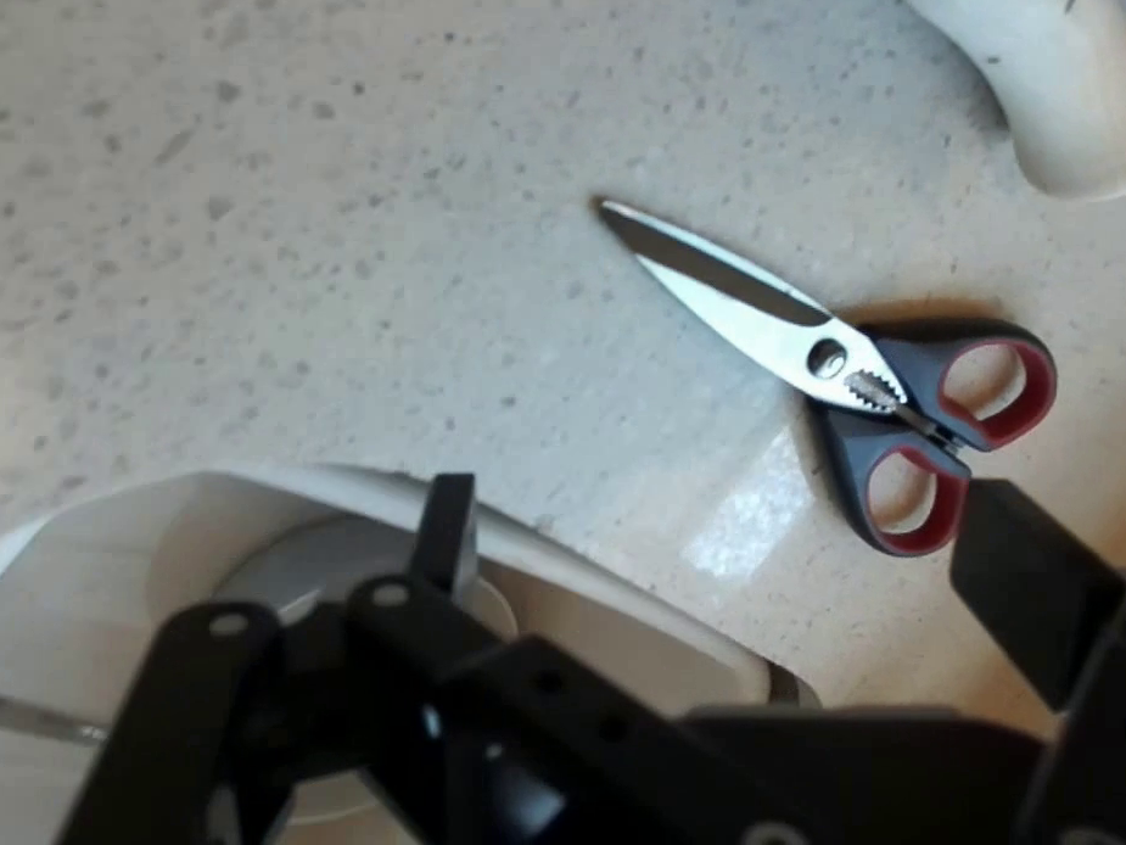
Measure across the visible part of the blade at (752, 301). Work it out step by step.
Actual size ≈ 2.1 cm
Edge pixels: (726, 339), (771, 274)
Apparent size = √((771 - 726)² + (339 - 274)²) = 79 px
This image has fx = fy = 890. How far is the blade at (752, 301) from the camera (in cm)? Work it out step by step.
Distance from the camera = focal length × actual size / apparent size = 890 × 2.1 / 79 = 23.7 cm
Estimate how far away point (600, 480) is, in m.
0.253
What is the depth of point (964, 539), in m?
0.157
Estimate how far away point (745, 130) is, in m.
0.216
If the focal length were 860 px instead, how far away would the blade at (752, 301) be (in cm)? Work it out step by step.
Distance from the camera = focal length × actual size / apparent size = 860 × 2.1 / 79 = 22.9 cm
